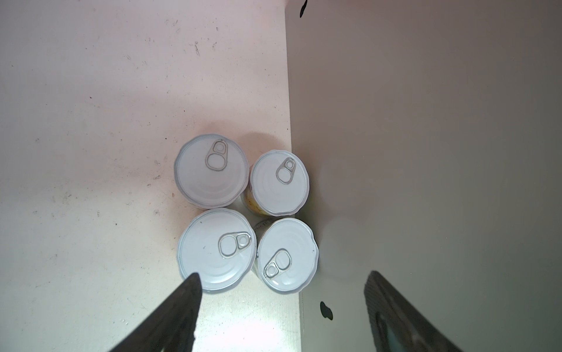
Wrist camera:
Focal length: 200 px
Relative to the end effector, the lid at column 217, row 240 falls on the left.
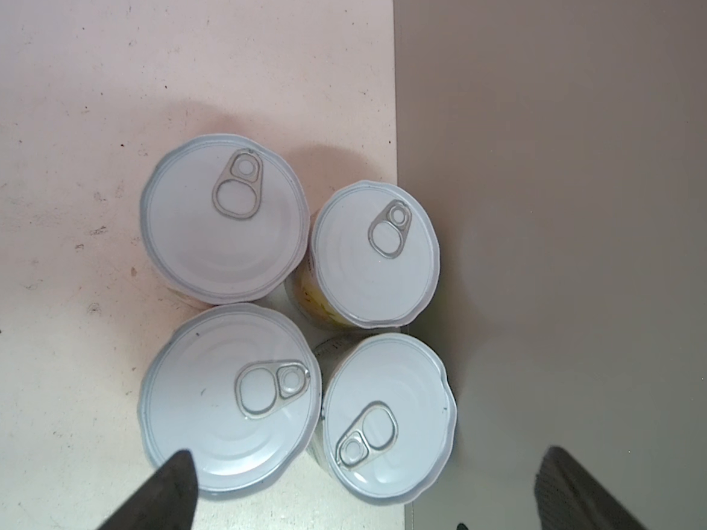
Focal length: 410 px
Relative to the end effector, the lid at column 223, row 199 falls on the left.
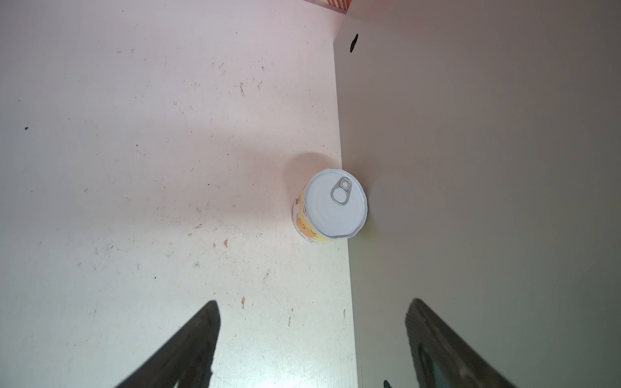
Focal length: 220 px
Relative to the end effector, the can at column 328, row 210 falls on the right.
